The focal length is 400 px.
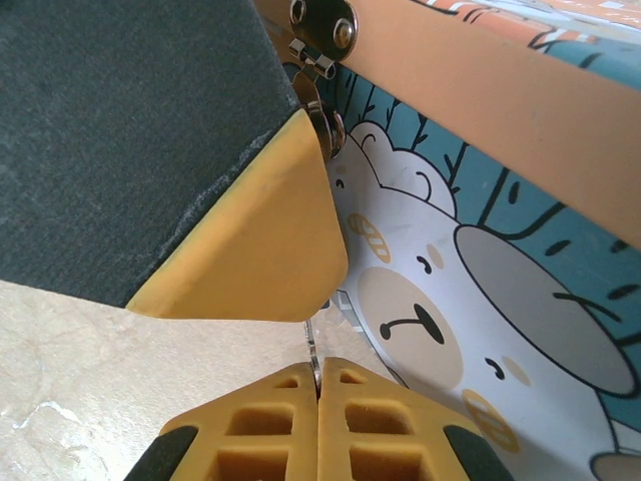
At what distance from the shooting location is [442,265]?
66mm

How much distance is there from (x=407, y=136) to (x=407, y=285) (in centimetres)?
2.8

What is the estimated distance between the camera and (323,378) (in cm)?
8.1

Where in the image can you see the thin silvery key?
(311, 346)

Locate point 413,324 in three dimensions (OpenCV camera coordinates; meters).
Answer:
(0.019, 0.017, 0.078)

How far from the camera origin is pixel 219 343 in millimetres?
184

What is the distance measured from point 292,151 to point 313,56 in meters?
0.03

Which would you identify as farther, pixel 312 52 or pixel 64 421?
pixel 64 421

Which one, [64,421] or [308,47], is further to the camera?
[64,421]

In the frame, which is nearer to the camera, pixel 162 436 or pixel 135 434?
pixel 162 436

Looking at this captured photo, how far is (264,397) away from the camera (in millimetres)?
74

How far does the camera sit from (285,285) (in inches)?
2.80

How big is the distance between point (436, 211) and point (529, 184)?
0.055 feet

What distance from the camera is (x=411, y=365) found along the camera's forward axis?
8.4cm

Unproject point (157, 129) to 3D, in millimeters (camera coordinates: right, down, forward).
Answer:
(-21, -14, 52)

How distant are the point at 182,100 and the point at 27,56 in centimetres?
1.7

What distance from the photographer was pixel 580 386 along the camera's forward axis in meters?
0.05

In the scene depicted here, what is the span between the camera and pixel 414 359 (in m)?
0.08
